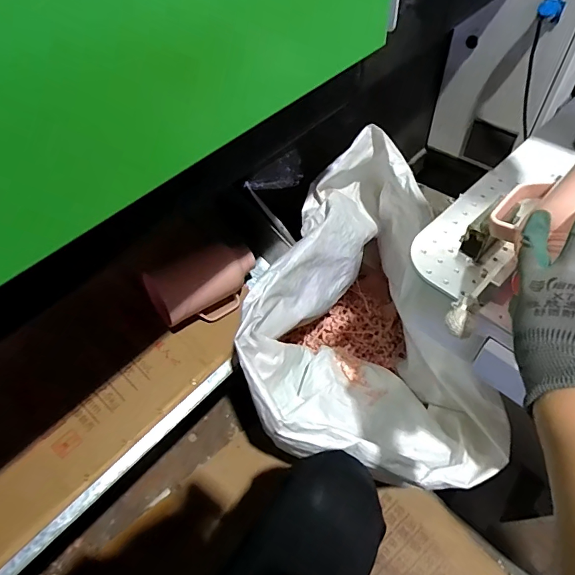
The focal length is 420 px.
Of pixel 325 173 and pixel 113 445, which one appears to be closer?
pixel 113 445

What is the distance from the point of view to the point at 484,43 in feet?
3.714

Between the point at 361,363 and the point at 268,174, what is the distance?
1.456 feet

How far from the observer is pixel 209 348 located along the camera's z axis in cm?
93.5

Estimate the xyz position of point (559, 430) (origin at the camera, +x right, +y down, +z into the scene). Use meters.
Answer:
(0.199, 0.104, 0.305)

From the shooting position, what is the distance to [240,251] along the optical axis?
0.953 metres

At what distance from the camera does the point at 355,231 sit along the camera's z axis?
0.892m

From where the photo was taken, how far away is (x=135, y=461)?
704 millimetres

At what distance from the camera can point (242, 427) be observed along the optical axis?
966mm

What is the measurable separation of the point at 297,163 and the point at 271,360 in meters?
0.427

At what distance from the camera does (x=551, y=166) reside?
0.633 m

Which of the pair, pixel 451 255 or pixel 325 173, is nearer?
pixel 451 255

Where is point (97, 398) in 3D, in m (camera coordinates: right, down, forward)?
(-0.377, 0.220, 0.830)

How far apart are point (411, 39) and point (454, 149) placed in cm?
65.7

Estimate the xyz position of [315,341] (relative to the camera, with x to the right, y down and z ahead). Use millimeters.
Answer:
(73, 142, 1098)

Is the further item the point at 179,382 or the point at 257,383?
the point at 179,382

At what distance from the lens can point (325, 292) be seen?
2.908 feet

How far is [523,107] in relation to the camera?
1.152 m

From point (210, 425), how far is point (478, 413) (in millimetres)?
573

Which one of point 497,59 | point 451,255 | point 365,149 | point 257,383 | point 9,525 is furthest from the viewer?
point 497,59

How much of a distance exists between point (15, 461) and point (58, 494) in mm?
98

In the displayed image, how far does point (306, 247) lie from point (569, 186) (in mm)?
413

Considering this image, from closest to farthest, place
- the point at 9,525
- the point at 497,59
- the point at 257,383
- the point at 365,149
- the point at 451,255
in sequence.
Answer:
the point at 451,255 < the point at 257,383 < the point at 9,525 < the point at 365,149 < the point at 497,59
